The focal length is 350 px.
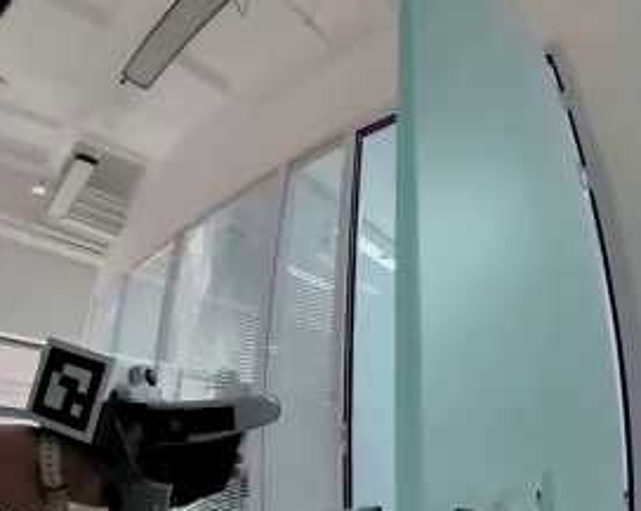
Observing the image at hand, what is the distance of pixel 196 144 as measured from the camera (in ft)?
10.672

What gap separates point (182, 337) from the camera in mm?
2238

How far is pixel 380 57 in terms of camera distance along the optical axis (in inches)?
71.88

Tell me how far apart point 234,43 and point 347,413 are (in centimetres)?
290.9

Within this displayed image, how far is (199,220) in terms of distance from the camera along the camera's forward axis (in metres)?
2.596

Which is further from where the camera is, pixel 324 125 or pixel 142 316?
pixel 142 316

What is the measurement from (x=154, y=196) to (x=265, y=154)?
76.94 inches

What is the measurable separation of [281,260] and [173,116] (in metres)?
2.603

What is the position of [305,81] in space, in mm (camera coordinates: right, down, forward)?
(-130, -1099, 2262)

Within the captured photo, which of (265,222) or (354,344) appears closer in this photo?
(354,344)

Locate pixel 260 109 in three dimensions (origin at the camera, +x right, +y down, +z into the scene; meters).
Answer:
(-0.438, -1.011, 2.537)

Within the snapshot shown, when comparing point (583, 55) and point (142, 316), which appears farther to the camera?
point (142, 316)

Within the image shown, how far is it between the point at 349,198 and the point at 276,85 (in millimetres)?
1404

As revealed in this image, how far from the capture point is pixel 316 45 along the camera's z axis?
236.7cm

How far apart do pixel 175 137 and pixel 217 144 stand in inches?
49.44

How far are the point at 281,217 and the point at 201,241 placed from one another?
2.749 feet

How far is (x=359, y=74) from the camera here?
1888 mm

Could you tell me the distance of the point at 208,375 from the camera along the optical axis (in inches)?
74.34

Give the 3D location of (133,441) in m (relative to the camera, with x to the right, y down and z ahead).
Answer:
(-0.157, 0.138, 0.257)

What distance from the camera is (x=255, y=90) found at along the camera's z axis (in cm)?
273.5

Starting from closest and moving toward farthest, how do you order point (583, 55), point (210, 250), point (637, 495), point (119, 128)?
point (637, 495), point (583, 55), point (210, 250), point (119, 128)

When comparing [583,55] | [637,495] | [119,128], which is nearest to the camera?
[637,495]

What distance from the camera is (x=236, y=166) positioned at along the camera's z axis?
246.1 centimetres
